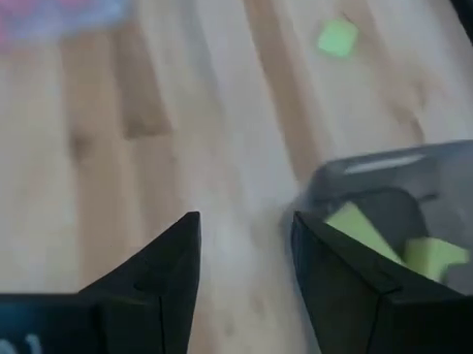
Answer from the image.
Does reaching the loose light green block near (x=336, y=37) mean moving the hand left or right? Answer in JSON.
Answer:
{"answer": "right"}
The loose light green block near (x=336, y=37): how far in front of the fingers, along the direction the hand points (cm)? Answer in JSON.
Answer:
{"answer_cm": 25.1}
